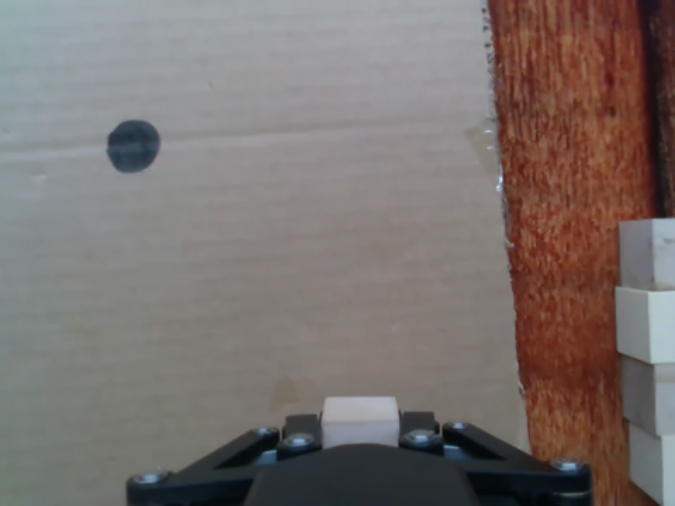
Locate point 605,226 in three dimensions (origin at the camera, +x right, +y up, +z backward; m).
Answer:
(0.122, 0.012, -0.284)

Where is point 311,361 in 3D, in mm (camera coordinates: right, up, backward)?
(-11, -47, -274)

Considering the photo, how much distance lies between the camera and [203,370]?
0.272 m

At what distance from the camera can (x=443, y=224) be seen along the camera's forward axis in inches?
10.85

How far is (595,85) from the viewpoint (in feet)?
0.928

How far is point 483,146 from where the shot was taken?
10.89 inches

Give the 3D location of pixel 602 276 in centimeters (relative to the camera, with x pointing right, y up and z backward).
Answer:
(12.1, -1.1, -28.5)

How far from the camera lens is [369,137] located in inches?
10.76

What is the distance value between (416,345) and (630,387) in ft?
0.318

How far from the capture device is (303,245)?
273 mm

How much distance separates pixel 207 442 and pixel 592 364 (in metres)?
0.174

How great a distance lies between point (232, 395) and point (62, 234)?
0.319 ft

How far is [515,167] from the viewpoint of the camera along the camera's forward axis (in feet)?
0.927

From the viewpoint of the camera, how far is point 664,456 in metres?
0.256

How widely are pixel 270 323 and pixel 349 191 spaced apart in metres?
0.066

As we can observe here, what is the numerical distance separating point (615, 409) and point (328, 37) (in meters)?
0.210

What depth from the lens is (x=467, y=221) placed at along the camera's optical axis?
0.906 ft

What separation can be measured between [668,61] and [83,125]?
0.850 feet
